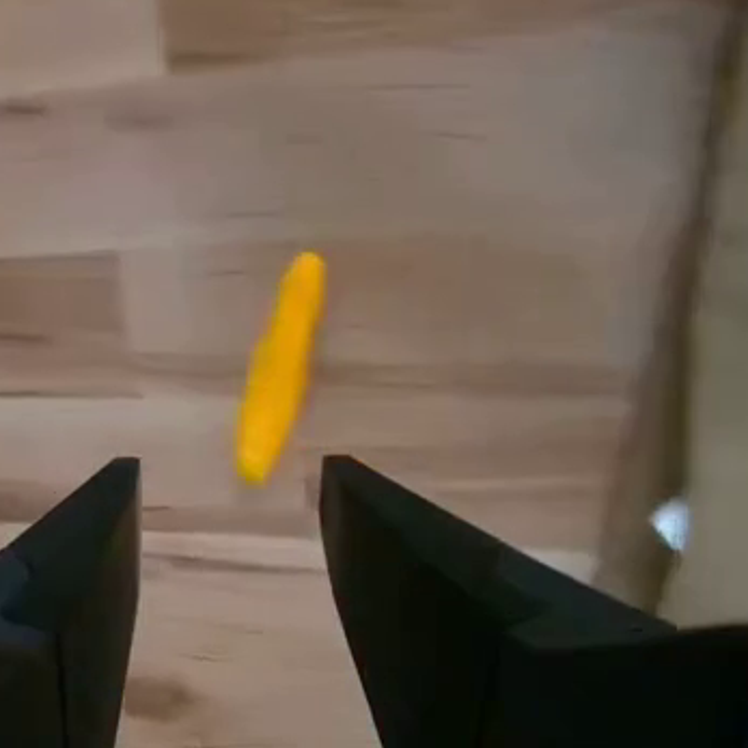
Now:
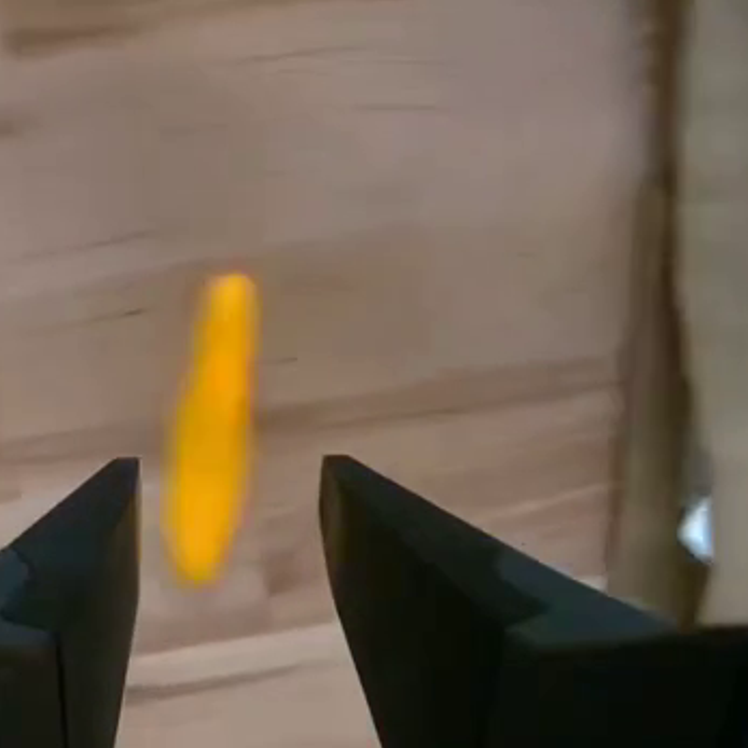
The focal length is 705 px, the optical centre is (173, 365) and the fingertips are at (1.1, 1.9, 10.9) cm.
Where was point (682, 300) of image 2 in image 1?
[695, 332]
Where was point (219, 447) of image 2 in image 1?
[283, 389]
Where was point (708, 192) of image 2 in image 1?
[735, 240]
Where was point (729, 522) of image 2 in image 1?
[700, 523]
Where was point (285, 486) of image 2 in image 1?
[334, 427]
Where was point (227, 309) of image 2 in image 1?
[302, 282]
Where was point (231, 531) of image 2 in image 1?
[282, 450]
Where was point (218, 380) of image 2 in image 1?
[291, 334]
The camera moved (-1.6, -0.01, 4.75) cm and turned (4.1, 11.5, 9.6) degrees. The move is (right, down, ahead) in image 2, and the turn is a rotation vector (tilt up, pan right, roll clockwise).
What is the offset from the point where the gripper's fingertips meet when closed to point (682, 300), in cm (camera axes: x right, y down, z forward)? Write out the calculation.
Match in image 1: (695, 332)
Lens distortion: small
Without the rotation = (695, 332) rotated by (-4.1, -11.5, -9.6) degrees = (494, 318)
Parallax in x = 494 - 682 = -188 px
Pixels from centre = 494 - 173 = 321 px
Depth = (focal length * move right - pixels from centre * move ahead) / parallax = (705 * (-1.6) - 321 * 4.75) / (-188) = (-1128 - 1524.75) / (-188) = -2652.75 / (-188) = 14.1 cm
Right of the camera = (x - centre x) * depth / focal length = (682 - 173) * 14.1 / 705 = 10.2 cm
Down from the camera = (y - centre y) * depth / focal length = (300 - 365) * 14.1 / 705 = -1.3 cm
Offset = (right, down, depth) - fingertips = (10.2, -1.3, 14.1) - (1.1, 1.9, 10.9) = (9.1, -3.2, 3.2) cm
Between the fingers? no
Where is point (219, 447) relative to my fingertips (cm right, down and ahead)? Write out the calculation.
Match in image 1: (283, 389)
Lens distortion: small
Without the rotation = (283, 389) rotated by (-4.1, -11.5, -9.6) degrees = (148, 432)
Parallax in x = 148 - 219 = -71 px
Pixels from centre = 148 - 173 = -25 px
Depth = (focal length * move right - pixels from centre * move ahead) / parallax = (705 * (-1.6) - (-25) * 4.75) / (-71) = (-1128 - (-118.75)) / (-71) = -1009.25 / (-71) = 14.2 cm
Right of the camera = (x - centre x) * depth / focal length = (219 - 173) * 14.2 / 705 = 0.9 cm
Down from the camera = (y - centre y) * depth / focal length = (447 - 365) * 14.2 / 705 = 1.7 cm
Offset = (right, down, depth) - fingertips = (0.9, 1.7, 14.2) - (1.1, 1.9, 10.9) = (-0.2, -0.2, 3.3) cm
Between the fingers? no
